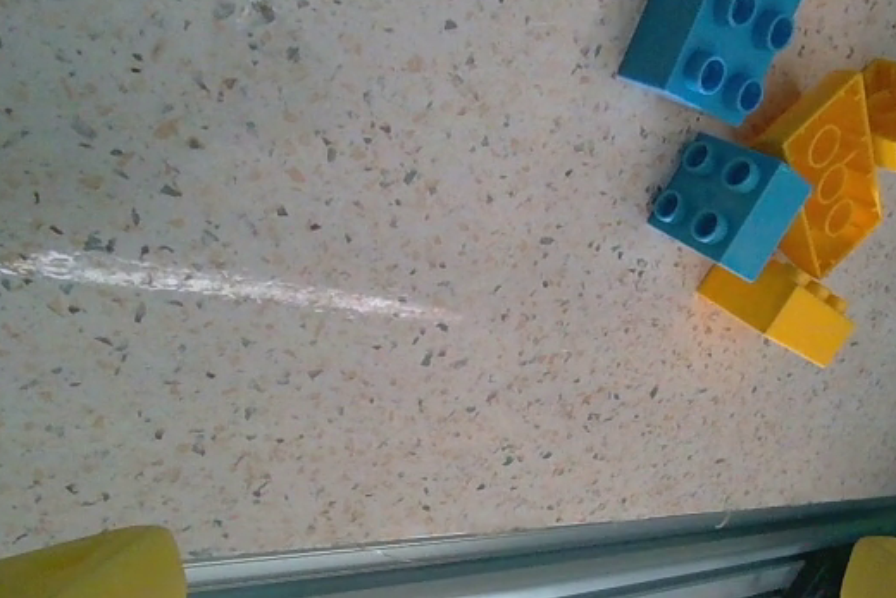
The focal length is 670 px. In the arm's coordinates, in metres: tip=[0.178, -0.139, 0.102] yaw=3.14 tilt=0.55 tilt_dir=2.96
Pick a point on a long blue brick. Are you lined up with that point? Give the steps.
Long blue brick: pixel (734, 4)
Spot straight below the gripper: (310, 286)
Offset right in the image ≈ 0.109 m
Offset up in the image ≈ 0.057 m
Image right, in the arm's axes = (cos(yaw), sin(yaw)) = (cos(3.14), sin(3.14)) = (-1.000, 0.002)
Image up, in the arm's axes = (-sin(yaw), cos(yaw)) = (-0.002, -1.000)
Move = offset right × image right + offset up × image up = 0.109 × (-1.000, 0.002) + 0.057 × (-0.002, -1.000) = (-0.109, -0.057) m
New position = tip + move = (0.178, -0.139) + (-0.109, -0.057) = (0.069, -0.196) m
Distance to move = √((-0.109)² + (-0.057)²) = 0.123 m
Lined up (within 0.02 m)? 0.123 ≥ 0.02, so no
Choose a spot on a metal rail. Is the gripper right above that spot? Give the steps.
Metal rail: pixel (467, 573)
Spot straight below the gripper: (310, 286)
Offset right in the image ≈ 0.039 m
Offset up in the image ≈ -0.138 m
Image right, in the arm's axes = (cos(yaw), sin(yaw)) = (cos(3.14), sin(3.14)) = (-1.000, 0.002)
Image up, in the arm's axes = (-sin(yaw), cos(yaw)) = (-0.002, -1.000)
Move = offset right × image right + offset up × image up = 0.039 × (-1.000, 0.002) + (-0.138) × (-0.002, -1.000) = (-0.039, 0.138) m
New position = tip + move = (0.178, -0.139) + (-0.039, 0.138) = (0.139, -0.001) m
Distance to move = √((-0.039)² + 0.138²) = 0.143 m
Lined up (within 0.02 m)? 0.143 ≥ 0.02, so no
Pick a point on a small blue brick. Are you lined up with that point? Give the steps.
Small blue brick: pixel (726, 205)
Spot straight below the gripper: (310, 286)
Offset right in the image ≈ 0.111 m
Offset up in the image ≈ 0.005 m
Image right, in the arm's axes = (cos(yaw), sin(yaw)) = (cos(3.14), sin(3.14)) = (-1.000, 0.002)
Image up, in the arm's axes = (-sin(yaw), cos(yaw)) = (-0.002, -1.000)
Move = offset right × image right + offset up × image up = 0.111 × (-1.000, 0.002) + 0.005 × (-0.002, -1.000) = (-0.111, -0.005) m
New position = tip + move = (0.178, -0.139) + (-0.111, -0.005) = (0.067, -0.144) m
Distance to move = √((-0.111)² + (-0.005)²) = 0.111 m
Lined up (within 0.02 m)? 0.111 ≥ 0.02, so no
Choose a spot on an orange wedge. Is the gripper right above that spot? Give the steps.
Orange wedge: pixel (829, 168)
Spot straight below the gripper: (310, 286)
Offset right in the image ≈ 0.157 m
Offset up in the image ≈ 0.007 m
Image right, in the arm's axes = (cos(yaw), sin(yaw)) = (cos(3.14), sin(3.14)) = (-1.000, 0.002)
Image up, in the arm's axes = (-sin(yaw), cos(yaw)) = (-0.002, -1.000)
Move = offset right × image right + offset up × image up = 0.157 × (-1.000, 0.002) + 0.007 × (-0.002, -1.000) = (-0.157, -0.007) m
New position = tip + move = (0.178, -0.139) + (-0.157, -0.007) = (0.021, -0.146) m
Distance to move = √((-0.157)² + (-0.007)²) = 0.157 m
Lined up (within 0.02 m)? 0.157 ≥ 0.02, so no
